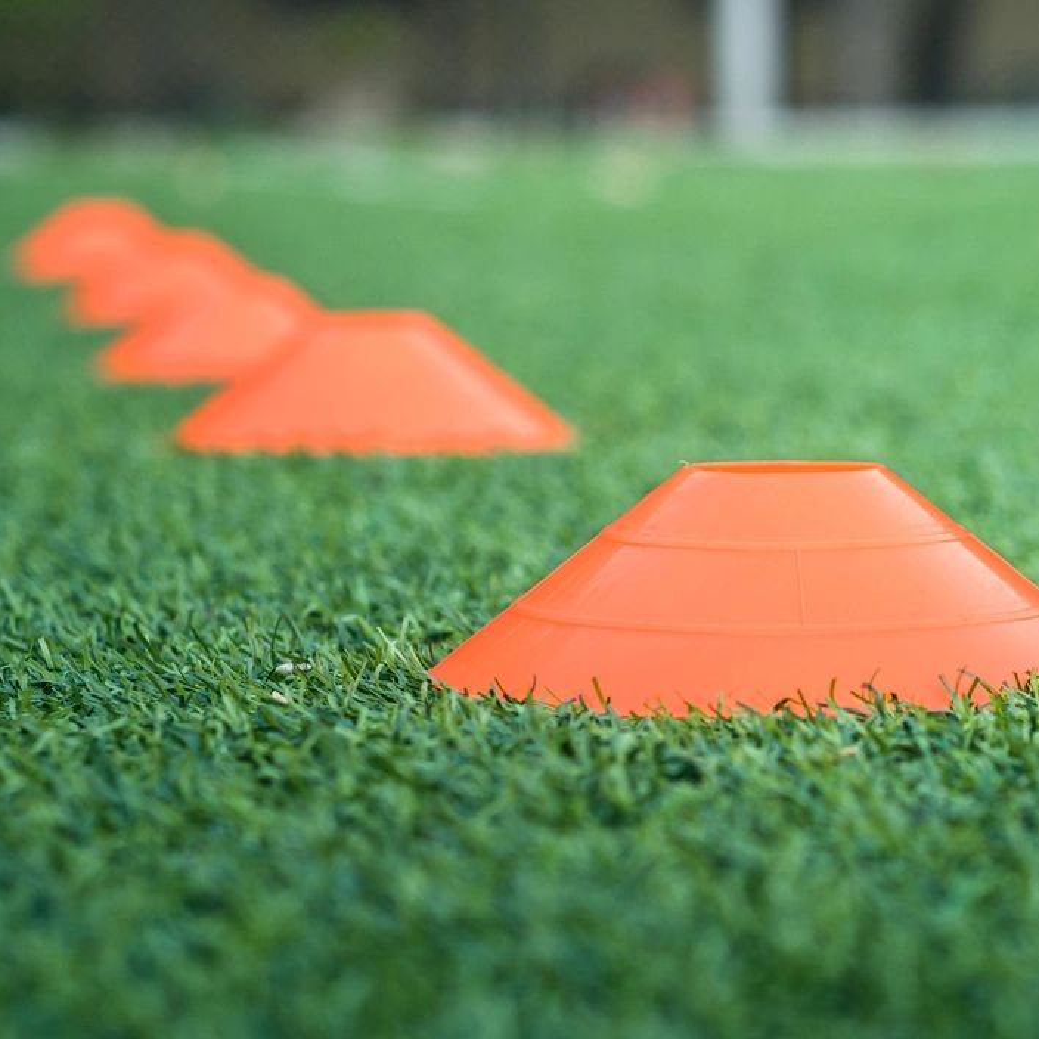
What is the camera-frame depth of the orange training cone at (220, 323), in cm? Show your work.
Edge pixels: (97, 367), (318, 307)
Actual span across the view ≈ 39.9 cm
Span in pixels = √((318 - 97)² + (367 - 307)²) = 229 px
Focal length ≈ 2290 px
Depth = focal length · actual span / span in pixels = 2290 · 39.9 / 229 = 399.0 cm
